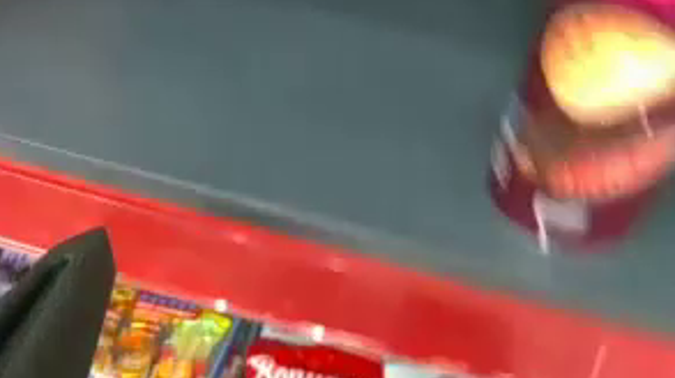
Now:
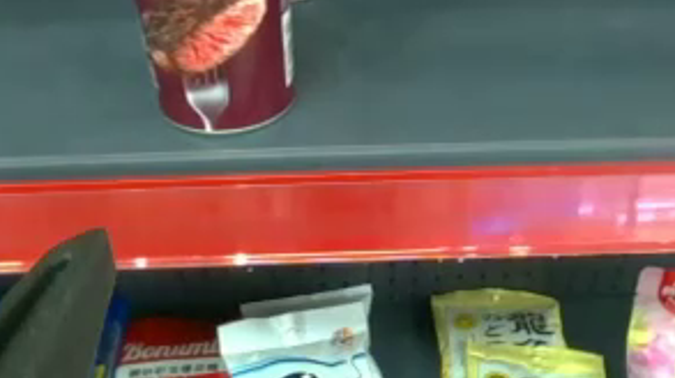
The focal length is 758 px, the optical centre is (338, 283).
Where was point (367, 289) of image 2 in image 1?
hidden
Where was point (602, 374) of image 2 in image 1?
out of view
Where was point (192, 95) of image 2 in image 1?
[541, 208]
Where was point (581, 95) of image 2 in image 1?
out of view
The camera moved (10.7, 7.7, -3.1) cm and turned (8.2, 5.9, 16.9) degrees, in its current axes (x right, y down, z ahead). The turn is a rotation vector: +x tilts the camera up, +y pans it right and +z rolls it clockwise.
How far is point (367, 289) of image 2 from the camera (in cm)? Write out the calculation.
Same point in image 1: hidden, so can't triangulate
Depth by eye ≈ 80.2 cm
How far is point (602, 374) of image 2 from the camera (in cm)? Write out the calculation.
Same point in image 1: out of view, so can't triangulate
Depth by eye ≈ 73.5 cm
